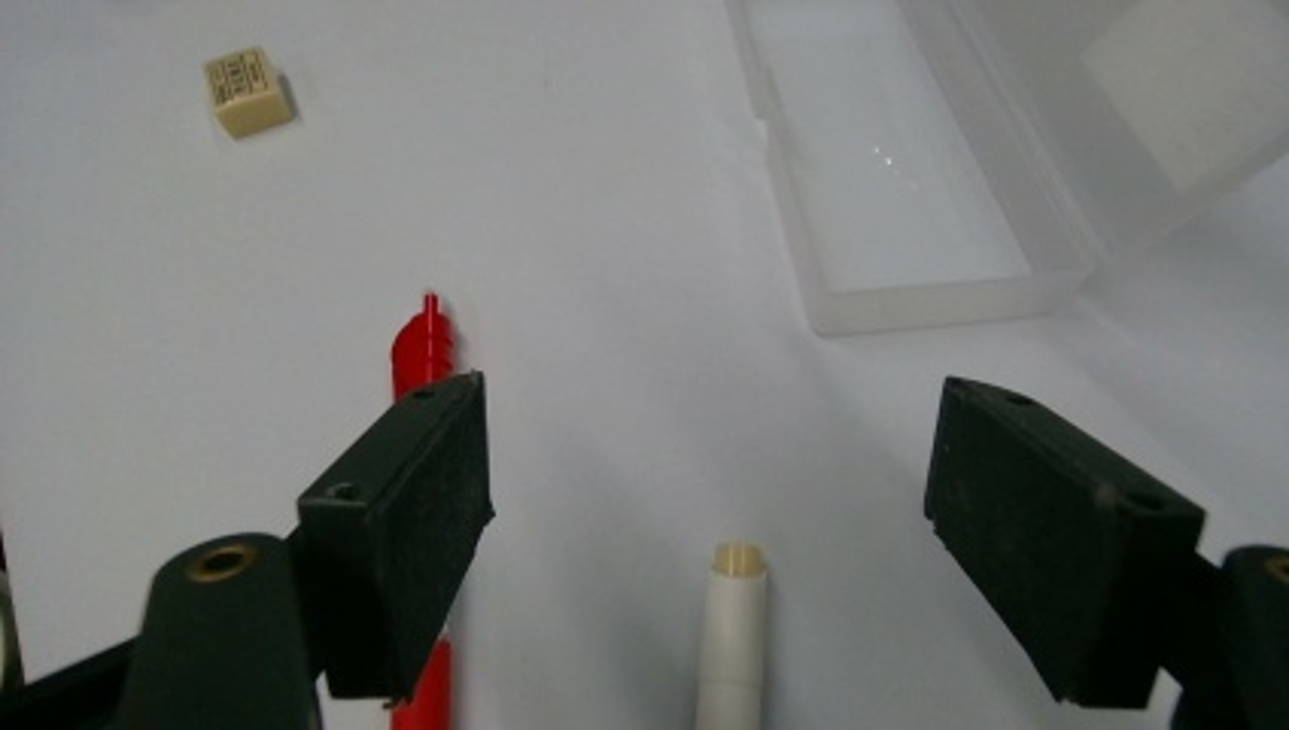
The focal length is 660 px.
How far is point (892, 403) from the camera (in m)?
0.17
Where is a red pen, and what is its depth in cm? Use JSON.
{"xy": [424, 342], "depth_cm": 17.7}
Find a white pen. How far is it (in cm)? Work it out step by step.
Location: (731, 661)
Opposite edges: (704, 634), (765, 638)
Size in the image = √((765 - 704)² + (638 - 634)²) = 61 px
True size ≈ 1.2 cm
Depth = focal length · true size / size in the image = 660 · 1.2 / 61 = 13.0 cm
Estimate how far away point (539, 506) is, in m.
0.16
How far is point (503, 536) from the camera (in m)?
0.16
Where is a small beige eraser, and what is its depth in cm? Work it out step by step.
Location: (247, 98)
Opposite edges: (214, 104), (277, 80)
Size in the image = √((277 - 214)² + (104 - 80)²) = 67 px
True size ≈ 2.3 cm
Depth = focal length · true size / size in the image = 660 · 2.3 / 67 = 22.7 cm
